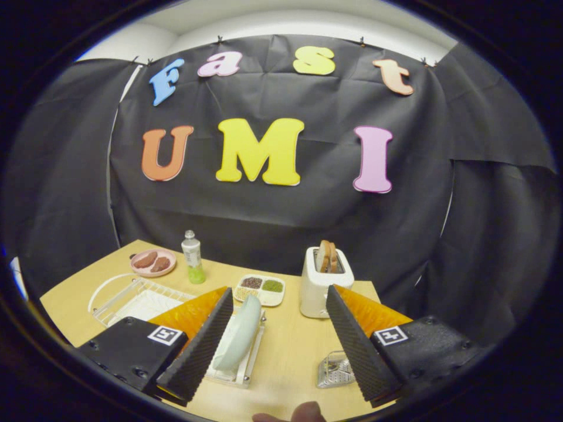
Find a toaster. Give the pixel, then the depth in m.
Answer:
(324, 284), 0.424 m

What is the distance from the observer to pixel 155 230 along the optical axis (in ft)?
2.69

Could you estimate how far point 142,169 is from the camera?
0.75m

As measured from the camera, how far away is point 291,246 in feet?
2.57

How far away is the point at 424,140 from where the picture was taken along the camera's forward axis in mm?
616

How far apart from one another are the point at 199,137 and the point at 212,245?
0.56 meters

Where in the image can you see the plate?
(238,339)

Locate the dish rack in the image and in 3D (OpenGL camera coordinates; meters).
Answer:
[137, 299], at (-0.450, -0.309, -0.387)

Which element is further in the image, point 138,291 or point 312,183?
point 312,183

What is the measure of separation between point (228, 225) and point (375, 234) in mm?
637

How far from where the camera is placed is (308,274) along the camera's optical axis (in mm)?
459

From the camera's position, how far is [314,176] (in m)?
0.72

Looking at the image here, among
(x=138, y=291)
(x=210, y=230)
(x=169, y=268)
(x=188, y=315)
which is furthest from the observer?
(x=210, y=230)

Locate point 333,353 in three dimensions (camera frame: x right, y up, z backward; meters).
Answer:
(0.125, -0.391, -0.307)

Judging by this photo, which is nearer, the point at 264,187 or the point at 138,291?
the point at 138,291

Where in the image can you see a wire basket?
(333, 370)

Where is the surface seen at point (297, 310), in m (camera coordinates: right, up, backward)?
(0.046, -0.344, -0.496)

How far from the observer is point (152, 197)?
0.78 meters

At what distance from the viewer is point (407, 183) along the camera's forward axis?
2.223 ft

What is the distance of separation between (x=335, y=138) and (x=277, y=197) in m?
0.36

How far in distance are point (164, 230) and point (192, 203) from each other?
249 millimetres
